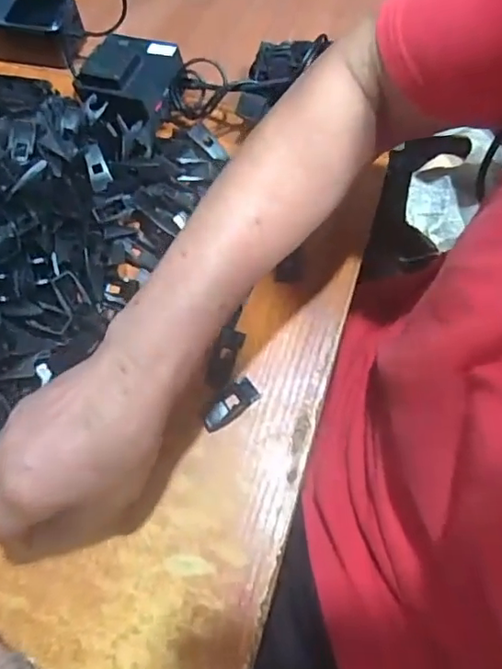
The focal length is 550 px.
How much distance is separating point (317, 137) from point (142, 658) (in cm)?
31.0

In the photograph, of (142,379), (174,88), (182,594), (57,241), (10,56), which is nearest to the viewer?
(142,379)

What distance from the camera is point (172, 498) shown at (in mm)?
384

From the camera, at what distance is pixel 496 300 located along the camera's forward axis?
0.269m

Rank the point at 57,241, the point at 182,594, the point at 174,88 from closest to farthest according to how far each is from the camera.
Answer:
the point at 182,594 < the point at 57,241 < the point at 174,88

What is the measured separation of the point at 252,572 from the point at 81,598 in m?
0.102

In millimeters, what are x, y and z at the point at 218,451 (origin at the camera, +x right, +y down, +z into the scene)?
(-23, 69, 391)

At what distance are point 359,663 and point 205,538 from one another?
0.444 ft

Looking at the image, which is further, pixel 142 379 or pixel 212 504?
pixel 212 504

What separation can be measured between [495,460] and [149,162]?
1.047 feet

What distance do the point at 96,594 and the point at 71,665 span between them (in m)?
0.034

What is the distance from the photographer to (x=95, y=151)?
1.404 feet

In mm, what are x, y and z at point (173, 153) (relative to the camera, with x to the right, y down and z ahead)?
(-67, -159, 447)

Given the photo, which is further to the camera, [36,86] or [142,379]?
[36,86]

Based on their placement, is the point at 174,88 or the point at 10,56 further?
the point at 10,56

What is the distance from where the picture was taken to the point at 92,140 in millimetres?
429

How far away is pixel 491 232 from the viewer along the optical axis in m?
0.283

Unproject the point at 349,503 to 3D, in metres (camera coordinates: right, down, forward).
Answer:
(0.072, 0.115, 0.456)

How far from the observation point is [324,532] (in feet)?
1.519

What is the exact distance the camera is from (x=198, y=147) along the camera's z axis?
1.502 ft

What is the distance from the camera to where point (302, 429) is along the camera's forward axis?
39.5 cm

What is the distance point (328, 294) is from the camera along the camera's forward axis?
425 mm

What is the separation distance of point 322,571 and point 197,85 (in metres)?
0.400
